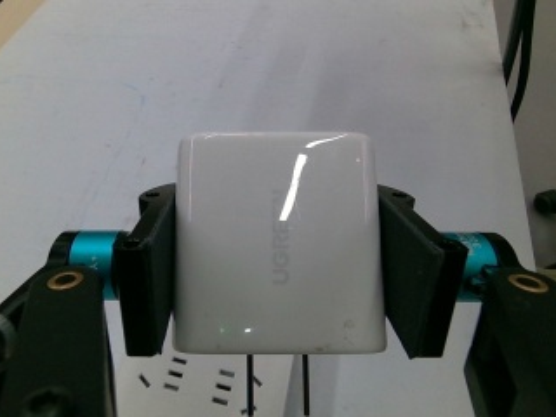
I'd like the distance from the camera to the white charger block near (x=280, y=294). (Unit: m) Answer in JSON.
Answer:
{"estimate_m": 0.074}
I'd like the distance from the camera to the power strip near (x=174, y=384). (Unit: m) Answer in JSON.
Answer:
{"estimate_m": 0.183}
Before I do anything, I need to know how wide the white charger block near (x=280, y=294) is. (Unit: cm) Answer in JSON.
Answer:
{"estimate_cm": 4.1}
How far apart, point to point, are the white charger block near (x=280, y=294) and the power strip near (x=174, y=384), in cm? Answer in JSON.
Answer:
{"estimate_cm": 13.5}
